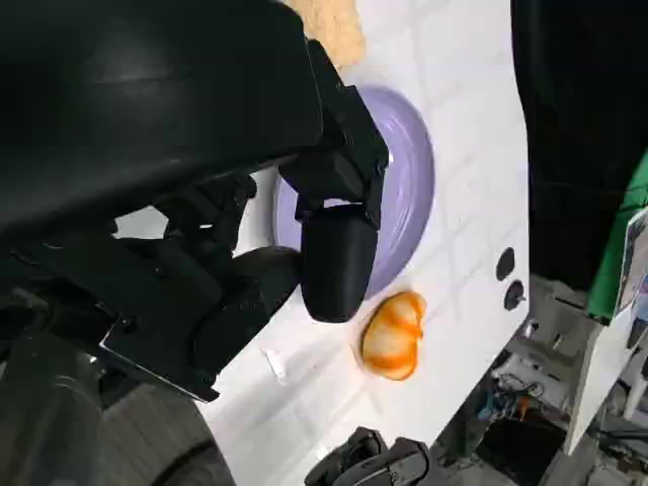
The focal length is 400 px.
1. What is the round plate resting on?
The plate is resting on a white table.
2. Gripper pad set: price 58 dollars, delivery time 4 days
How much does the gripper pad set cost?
58 dollars
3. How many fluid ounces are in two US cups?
There are 16 US fluid ounces in two US cups.
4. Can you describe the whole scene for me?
A black robotic gripper reaches over a white table in what looks like a cluttered workspace. On the table are a round plate, a small rounded item and a tan object at the top edge. Beyond the table, various items and cables are visible on the right.
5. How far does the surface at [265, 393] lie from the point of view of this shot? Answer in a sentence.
It's 14.6 inches away.
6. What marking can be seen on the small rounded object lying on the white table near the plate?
It has orange stripes or bands over a paler surface.
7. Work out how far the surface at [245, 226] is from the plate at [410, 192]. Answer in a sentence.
It comes to 7.5 inches.
